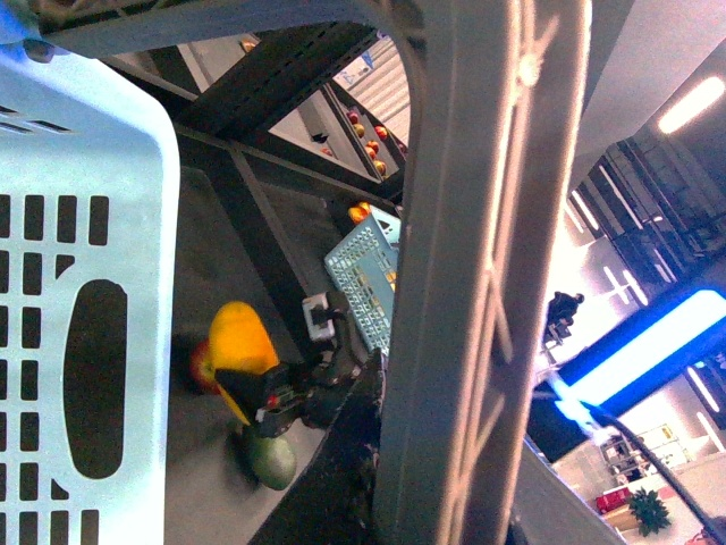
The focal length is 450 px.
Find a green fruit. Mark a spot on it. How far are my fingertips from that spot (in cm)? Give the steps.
Where the fingertips would meet: at (402, 373), depth ≈ 10.2 cm
Green fruit: at (271, 459), depth ≈ 54.5 cm
Ahead = object depth - fingertip depth = 54.5 - 10.2 = 44.3 cm
Right of the fingertips ≈ -11.9 cm
Down from the fingertips ≈ 19.7 cm
Straight-line distance = sqrt(ahead^2 + right^2 + down^2) = sqrt(44.3^2 + (-11.9)^2 + 19.7^2) = 49.9 cm
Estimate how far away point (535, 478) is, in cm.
7.0
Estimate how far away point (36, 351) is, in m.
0.227
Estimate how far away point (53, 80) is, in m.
0.145
